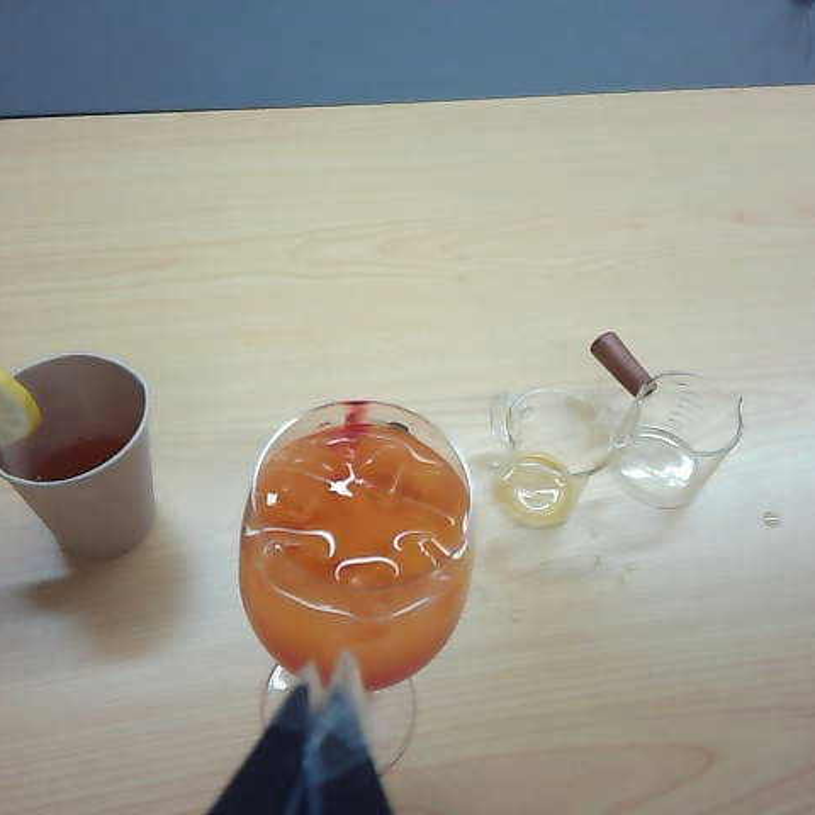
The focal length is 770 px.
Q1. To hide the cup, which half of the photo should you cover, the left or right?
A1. Left.

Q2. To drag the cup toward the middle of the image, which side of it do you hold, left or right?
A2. Right.

